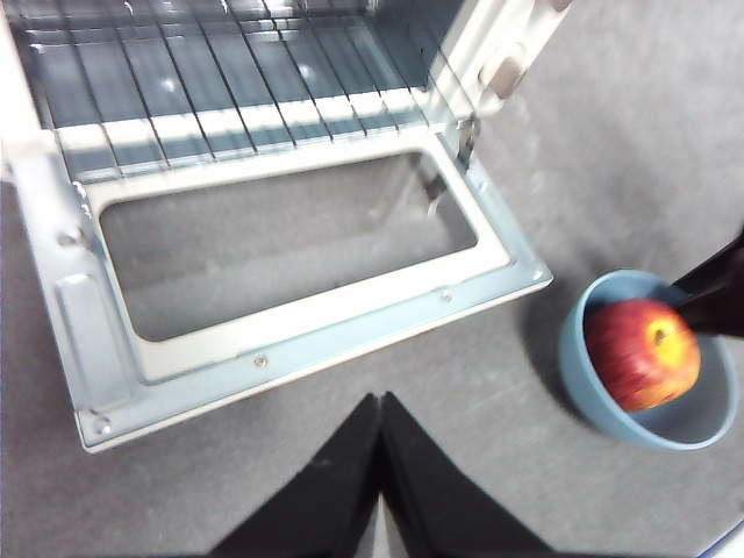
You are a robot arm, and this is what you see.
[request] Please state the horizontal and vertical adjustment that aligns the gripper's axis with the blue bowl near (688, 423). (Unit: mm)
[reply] 202 millimeters right / 141 millimeters down.
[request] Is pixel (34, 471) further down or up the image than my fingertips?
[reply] Down.
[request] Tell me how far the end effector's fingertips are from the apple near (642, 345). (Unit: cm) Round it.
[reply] 27 centimeters.
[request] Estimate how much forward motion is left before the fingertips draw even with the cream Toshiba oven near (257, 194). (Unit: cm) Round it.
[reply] 27 centimeters.
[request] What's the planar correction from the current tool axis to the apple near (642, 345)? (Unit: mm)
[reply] 166 millimeters right / 88 millimeters down.
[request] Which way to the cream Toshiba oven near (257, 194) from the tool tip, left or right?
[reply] Left.
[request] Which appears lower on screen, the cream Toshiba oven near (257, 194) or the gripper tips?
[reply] The gripper tips.
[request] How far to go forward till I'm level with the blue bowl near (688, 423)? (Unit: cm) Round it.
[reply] 19 centimeters.
